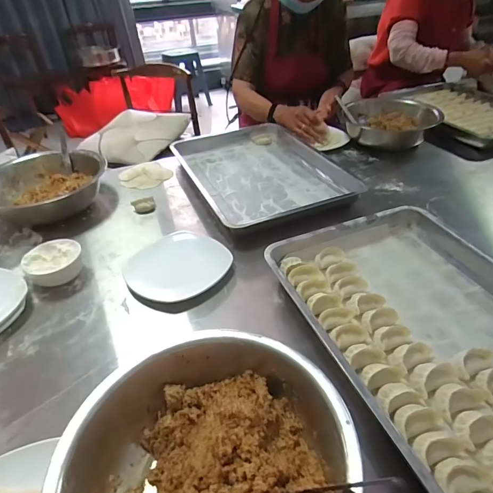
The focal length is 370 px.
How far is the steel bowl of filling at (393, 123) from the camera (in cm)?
112.9
